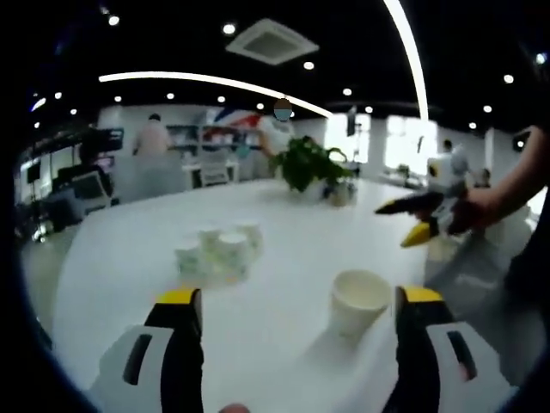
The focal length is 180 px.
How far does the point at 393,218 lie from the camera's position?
0.730 m

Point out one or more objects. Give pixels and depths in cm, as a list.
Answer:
- lone cup (359, 301): 18.5 cm

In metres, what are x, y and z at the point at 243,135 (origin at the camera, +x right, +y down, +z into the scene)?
(-1.565, -2.349, 5.190)

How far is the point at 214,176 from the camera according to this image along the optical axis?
2.714m

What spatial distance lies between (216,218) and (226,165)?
2504 millimetres

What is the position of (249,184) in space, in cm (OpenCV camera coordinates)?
(-31.5, -19.0, 126.4)

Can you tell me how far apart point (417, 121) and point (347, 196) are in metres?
5.045

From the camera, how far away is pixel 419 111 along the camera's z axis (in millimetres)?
3645

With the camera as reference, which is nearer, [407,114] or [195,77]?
[195,77]

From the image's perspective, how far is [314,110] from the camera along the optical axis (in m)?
5.116

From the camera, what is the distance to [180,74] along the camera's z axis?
2.222m

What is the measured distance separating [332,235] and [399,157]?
5.122m

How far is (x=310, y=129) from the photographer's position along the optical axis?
5838mm

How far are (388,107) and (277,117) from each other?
4.554 meters

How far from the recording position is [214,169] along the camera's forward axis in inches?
106.32

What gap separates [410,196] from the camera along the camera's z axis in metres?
0.309

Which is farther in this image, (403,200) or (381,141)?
(381,141)

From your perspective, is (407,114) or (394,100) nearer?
(394,100)
